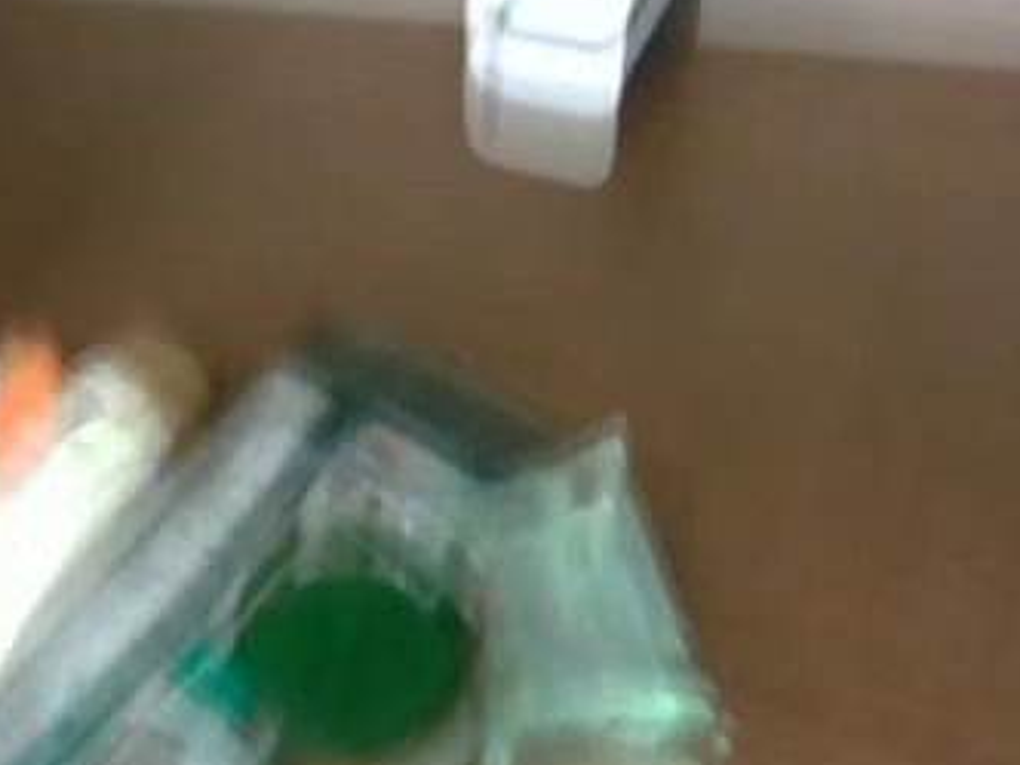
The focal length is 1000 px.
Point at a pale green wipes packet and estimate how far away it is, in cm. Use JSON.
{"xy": [600, 702], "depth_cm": 29.9}
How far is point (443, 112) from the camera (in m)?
0.540
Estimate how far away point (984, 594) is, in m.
0.333
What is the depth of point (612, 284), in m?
0.445
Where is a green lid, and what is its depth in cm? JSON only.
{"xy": [348, 652], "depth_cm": 27.8}
